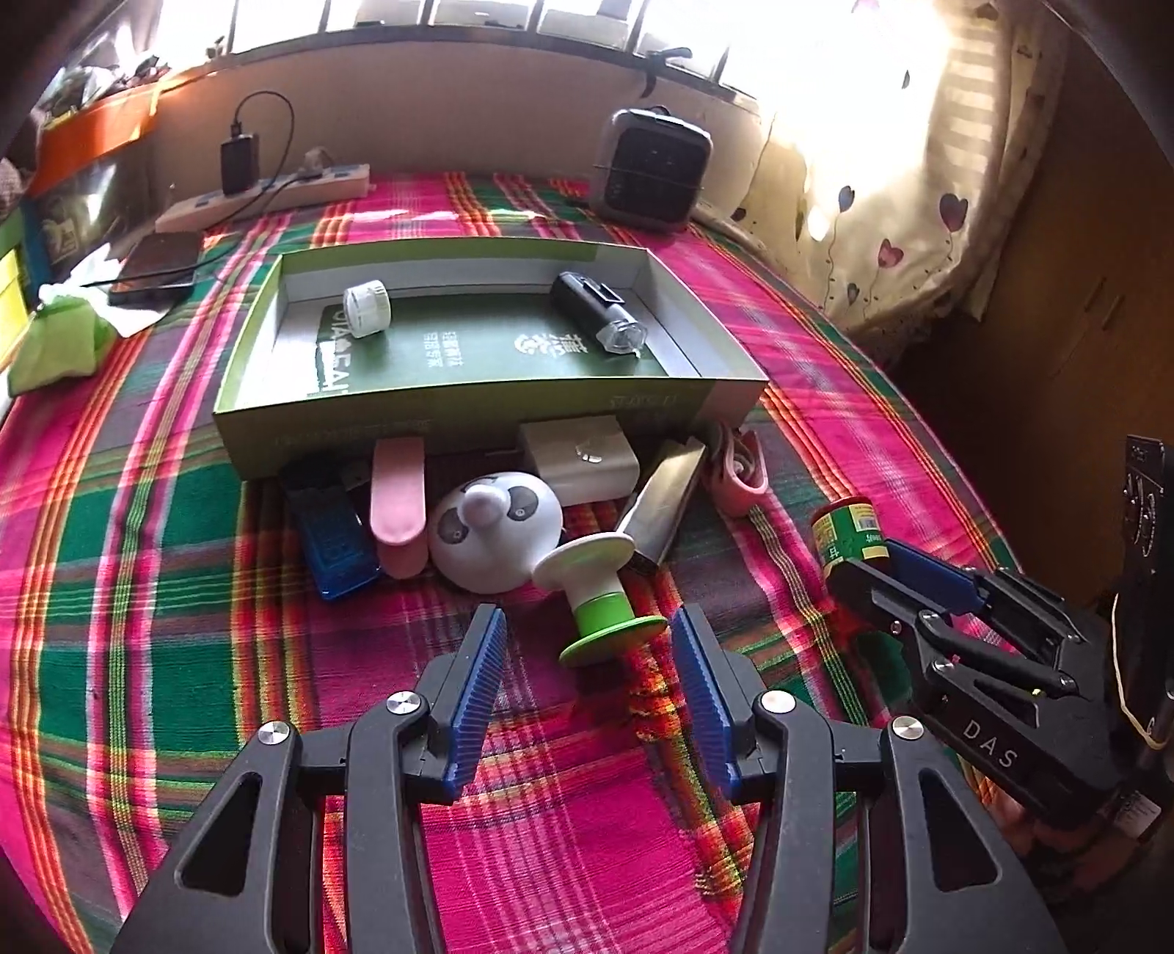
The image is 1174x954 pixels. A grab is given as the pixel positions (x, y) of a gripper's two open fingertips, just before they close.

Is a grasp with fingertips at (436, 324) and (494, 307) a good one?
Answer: No

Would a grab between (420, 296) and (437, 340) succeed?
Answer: No

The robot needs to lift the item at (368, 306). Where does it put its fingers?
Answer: [[325, 333], [408, 321]]

